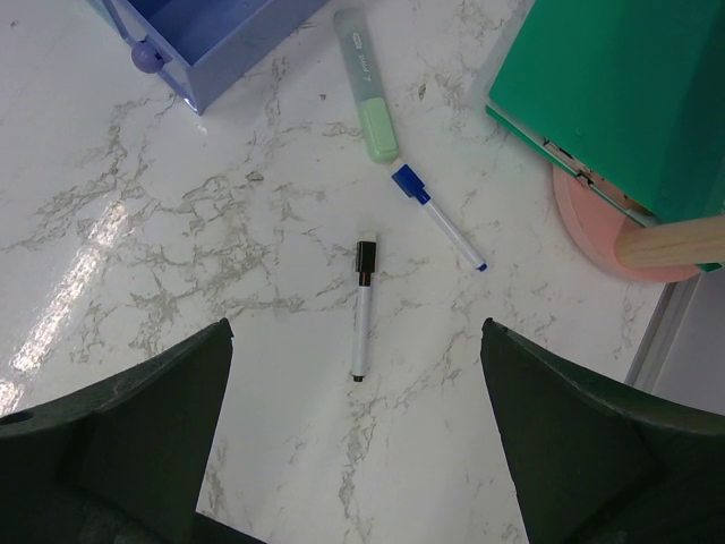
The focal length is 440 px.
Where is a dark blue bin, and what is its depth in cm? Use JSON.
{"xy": [199, 44], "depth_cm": 32.1}
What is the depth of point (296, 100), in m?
0.335
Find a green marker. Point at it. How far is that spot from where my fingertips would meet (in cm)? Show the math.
Where the fingertips would meet: pixel (354, 335), depth ~ 14.9 cm
Green marker: pixel (351, 27), depth ~ 34.1 cm
Forward = object depth - fingertip depth = 34.1 - 14.9 = 19.2 cm
Right of the fingertips ~ -0.5 cm
Down from the fingertips ~ -21.1 cm
Distance = sqrt(forward**2 + right**2 + down**2) = sqrt(19.2**2 + (-0.5)**2 + (-21.1)**2) = 28.5 cm
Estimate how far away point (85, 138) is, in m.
0.304
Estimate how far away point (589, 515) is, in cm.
8.0
